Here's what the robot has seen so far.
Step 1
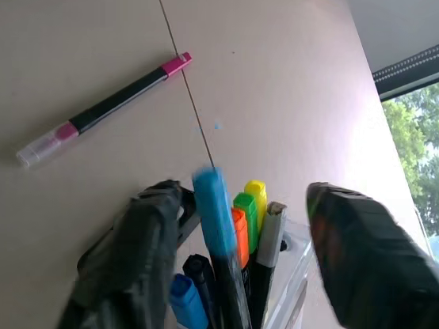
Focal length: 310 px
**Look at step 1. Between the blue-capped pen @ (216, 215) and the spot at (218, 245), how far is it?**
I get 1.4cm.

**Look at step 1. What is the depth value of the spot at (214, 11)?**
30.4cm or so.

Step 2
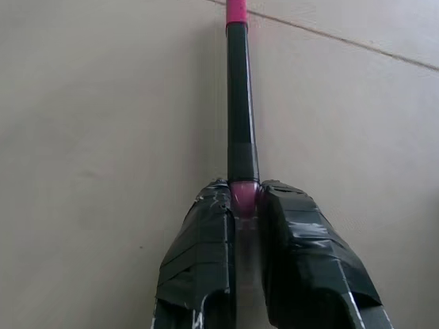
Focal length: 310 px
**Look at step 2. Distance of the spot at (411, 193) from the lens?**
Its depth is about 11.0cm.

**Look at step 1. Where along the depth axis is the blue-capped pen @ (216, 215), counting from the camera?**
Approximately 12.9cm.

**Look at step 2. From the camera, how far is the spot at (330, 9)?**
It's about 16.7cm away.

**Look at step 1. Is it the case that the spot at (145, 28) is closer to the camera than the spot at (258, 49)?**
Yes.

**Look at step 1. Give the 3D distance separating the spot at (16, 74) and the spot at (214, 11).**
Roughly 19.7cm.

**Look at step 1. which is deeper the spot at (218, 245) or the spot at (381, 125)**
The spot at (381, 125) is deeper.

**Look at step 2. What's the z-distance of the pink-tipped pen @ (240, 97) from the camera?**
About 11.8cm from the camera.

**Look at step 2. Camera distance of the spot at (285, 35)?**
15.7cm from the camera.

